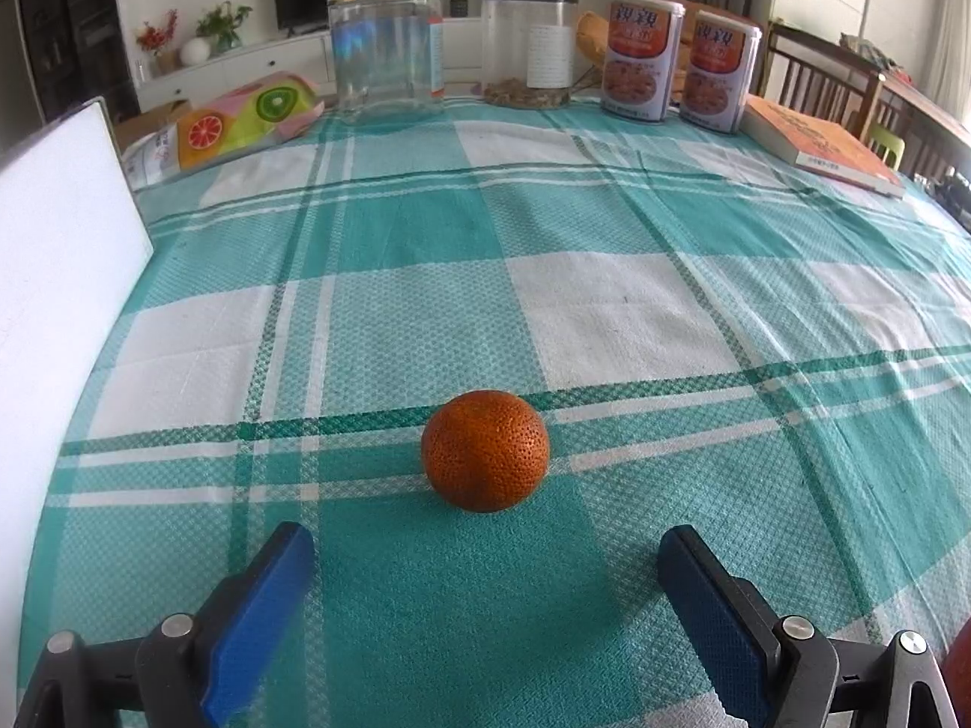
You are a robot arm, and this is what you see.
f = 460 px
the on-screen vertical direction for getting the book to the orange near column 485, row 446 is down
For the orange near column 485, row 446 to get to the book, it must be dragged across the image to the right.
Pushing the orange near column 485, row 446 to the book moves it, in depth from the camera, farther
